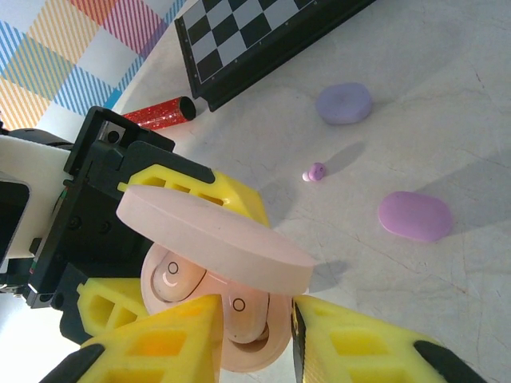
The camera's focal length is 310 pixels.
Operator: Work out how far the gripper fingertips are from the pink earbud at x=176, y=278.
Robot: 1.2in
